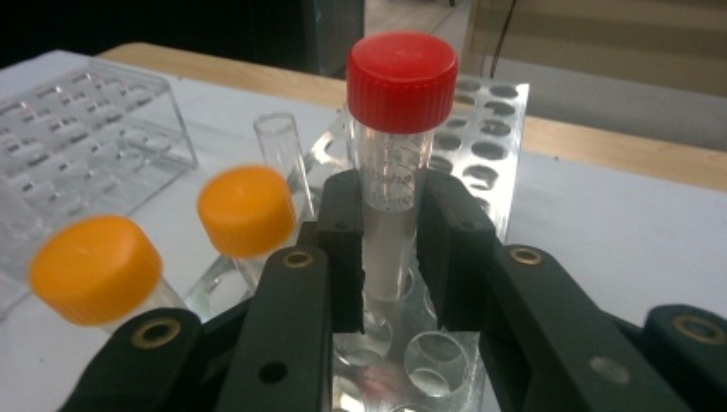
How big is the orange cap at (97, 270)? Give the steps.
Real size ≈ 2.3 cm
Endpoints: (58, 231), (134, 308)
Size in pixels = √((134 - 58)² + (308 - 231)²) = 108 px
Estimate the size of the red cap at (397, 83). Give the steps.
Real size ≈ 1.9 cm
Endpoints: (347, 83), (455, 83)
Size in pixels = 455 - 347 = 108 px
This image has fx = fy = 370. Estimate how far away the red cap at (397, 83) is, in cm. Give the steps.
Depth = focal length × real size / size in pixels = 370 × 1.9 / 108 = 6.5 cm
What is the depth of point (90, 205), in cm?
23.4
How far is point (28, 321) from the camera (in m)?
0.201
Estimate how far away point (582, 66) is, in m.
1.258
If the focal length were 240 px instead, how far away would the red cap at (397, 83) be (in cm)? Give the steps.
Depth = focal length × real size / size in pixels = 240 × 1.9 / 108 = 4.2 cm
